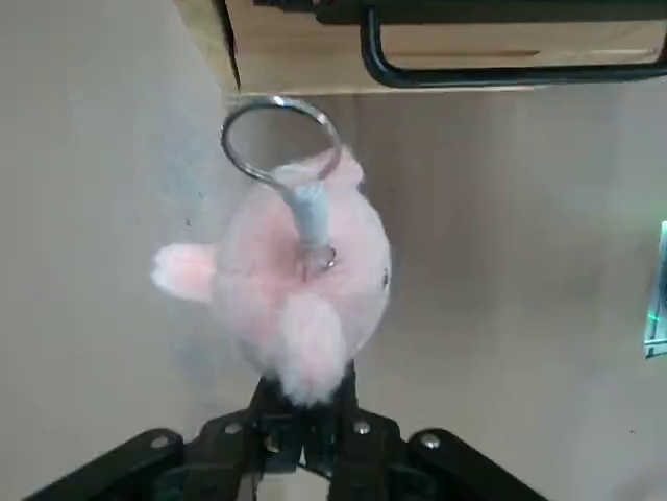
Is the spot at pixel (561, 368) in front of the spot at pixel (244, 64), as seen from the camera? True or false? False
Along the viewing direction, how far away is the spot at pixel (463, 271)? 0.485 meters
whats closer to the camera the spot at pixel (546, 380) or the spot at pixel (55, 133) The spot at pixel (55, 133)
